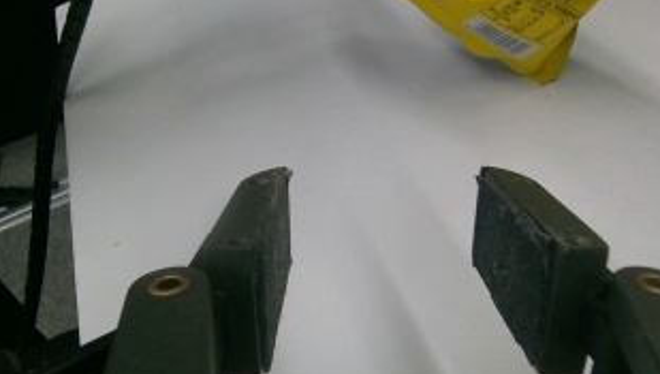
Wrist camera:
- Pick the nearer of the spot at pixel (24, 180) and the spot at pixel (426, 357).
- The spot at pixel (426, 357)
